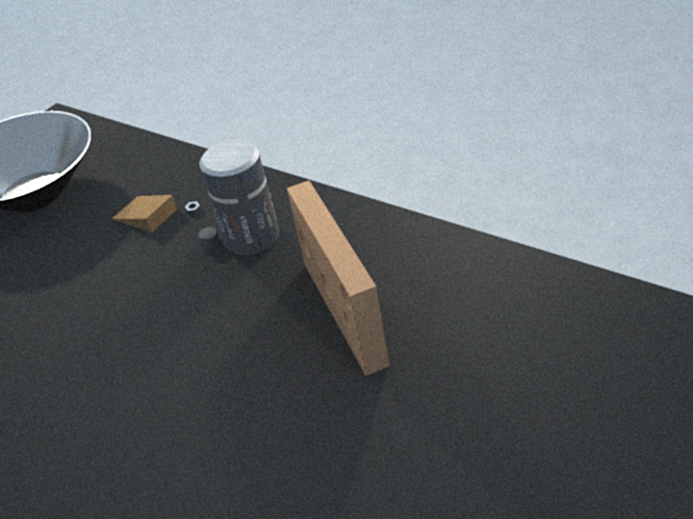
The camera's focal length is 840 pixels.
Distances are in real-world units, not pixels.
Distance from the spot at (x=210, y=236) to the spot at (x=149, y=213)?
97 mm
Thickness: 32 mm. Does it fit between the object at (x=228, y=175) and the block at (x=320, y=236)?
yes
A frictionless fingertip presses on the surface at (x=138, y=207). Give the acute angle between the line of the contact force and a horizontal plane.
72°
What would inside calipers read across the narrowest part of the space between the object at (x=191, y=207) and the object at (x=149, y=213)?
16 mm
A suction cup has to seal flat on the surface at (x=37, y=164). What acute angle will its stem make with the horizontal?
45°
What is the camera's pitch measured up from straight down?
48°
